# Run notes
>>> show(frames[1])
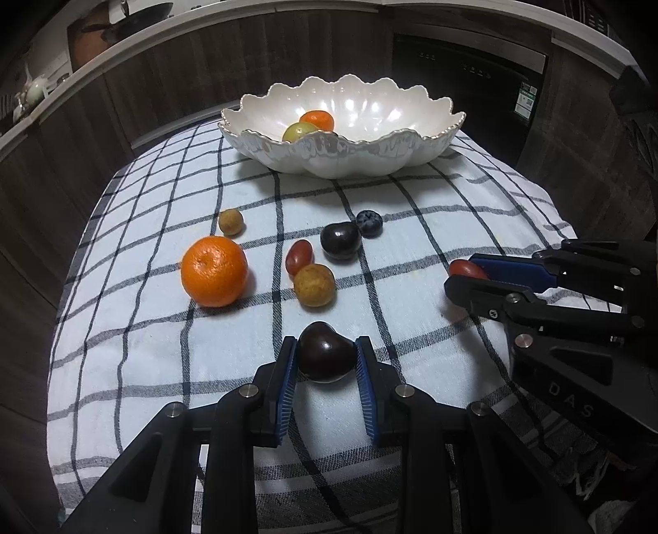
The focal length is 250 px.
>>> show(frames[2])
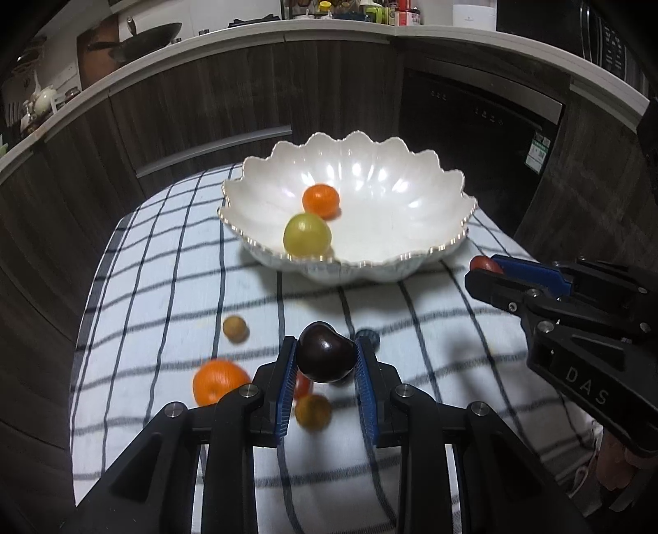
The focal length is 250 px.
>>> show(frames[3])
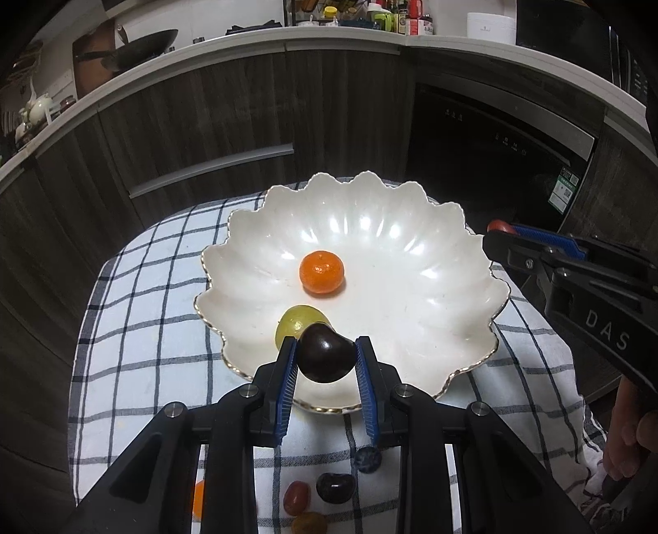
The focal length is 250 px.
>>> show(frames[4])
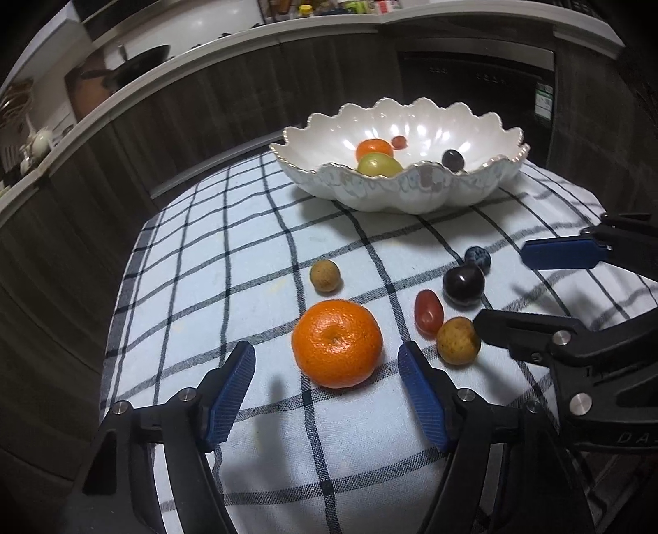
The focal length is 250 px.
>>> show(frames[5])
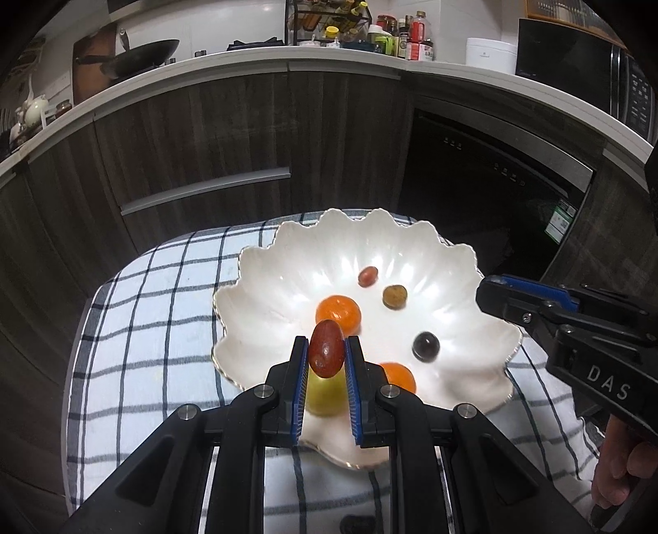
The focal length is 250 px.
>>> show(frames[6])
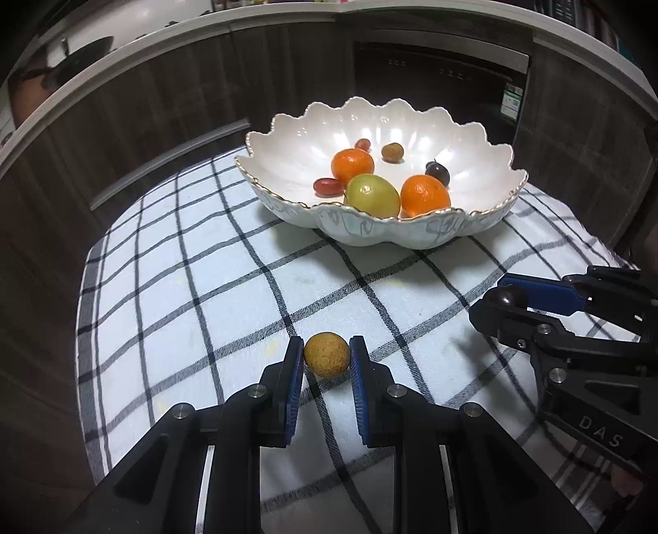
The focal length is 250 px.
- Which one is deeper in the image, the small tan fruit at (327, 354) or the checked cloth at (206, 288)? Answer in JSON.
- {"answer": "checked cloth"}
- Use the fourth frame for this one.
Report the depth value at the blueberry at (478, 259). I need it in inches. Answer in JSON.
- {"answer_in": 6.1}
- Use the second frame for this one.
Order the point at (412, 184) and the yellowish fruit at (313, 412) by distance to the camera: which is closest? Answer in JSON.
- {"answer": "yellowish fruit at (313, 412)"}
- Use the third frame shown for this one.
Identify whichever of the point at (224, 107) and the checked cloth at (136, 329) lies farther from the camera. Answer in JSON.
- {"answer": "point at (224, 107)"}
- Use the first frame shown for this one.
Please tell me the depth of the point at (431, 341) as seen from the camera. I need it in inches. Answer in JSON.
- {"answer_in": 5.5}
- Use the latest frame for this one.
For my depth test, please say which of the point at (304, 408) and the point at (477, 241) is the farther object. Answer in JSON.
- {"answer": "point at (477, 241)"}
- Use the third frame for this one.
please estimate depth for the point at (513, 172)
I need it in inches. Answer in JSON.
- {"answer_in": 15.9}
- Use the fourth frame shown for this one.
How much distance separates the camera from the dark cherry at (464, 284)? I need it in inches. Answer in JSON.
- {"answer_in": 5.4}
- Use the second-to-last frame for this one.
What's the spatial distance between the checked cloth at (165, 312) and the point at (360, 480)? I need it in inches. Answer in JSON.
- {"answer_in": 11.2}
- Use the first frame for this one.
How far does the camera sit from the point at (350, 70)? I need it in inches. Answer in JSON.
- {"answer_in": 27.0}
